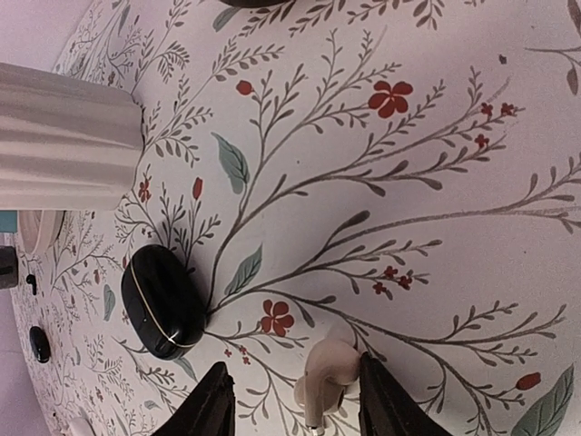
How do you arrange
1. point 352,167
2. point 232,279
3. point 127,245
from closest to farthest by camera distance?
point 352,167 < point 232,279 < point 127,245

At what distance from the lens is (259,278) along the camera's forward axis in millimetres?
120

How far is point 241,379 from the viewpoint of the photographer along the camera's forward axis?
12.6cm

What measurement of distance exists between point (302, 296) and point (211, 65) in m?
0.114

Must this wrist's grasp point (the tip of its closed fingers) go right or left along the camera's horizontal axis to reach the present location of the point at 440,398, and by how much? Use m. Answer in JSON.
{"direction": "right", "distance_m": 0.048}

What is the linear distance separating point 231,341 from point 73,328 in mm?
232

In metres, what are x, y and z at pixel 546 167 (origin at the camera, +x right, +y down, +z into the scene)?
(0.074, -0.014, 0.068)

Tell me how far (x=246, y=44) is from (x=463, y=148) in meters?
0.102

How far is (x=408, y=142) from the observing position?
9.1cm

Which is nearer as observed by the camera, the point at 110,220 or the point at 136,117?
the point at 136,117

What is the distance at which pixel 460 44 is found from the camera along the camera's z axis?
0.262 ft

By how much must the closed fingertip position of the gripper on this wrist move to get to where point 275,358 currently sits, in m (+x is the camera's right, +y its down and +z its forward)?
(-0.008, 0.005, 0.023)

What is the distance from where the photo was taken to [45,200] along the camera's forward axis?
0.131 meters

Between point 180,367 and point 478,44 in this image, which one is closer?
point 478,44

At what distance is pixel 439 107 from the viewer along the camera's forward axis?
0.085m

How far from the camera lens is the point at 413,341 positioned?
8.9cm

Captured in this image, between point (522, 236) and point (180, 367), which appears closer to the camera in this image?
point (522, 236)

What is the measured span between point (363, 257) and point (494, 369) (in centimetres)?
5.8

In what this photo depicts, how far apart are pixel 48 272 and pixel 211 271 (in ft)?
0.981

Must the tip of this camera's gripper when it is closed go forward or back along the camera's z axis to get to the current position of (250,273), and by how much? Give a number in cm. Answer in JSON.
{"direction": "forward", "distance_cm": 2.9}

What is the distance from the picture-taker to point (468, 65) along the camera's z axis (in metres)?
0.079

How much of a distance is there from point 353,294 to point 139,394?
181mm

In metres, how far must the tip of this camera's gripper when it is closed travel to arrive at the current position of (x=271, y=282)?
0.037

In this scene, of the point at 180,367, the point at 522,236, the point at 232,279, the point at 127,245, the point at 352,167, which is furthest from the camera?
the point at 127,245

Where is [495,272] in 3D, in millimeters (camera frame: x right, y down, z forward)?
(60, 17, 76)

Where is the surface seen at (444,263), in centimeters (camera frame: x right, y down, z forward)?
(4.6, 1.4, 8.5)

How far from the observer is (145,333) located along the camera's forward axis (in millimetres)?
126
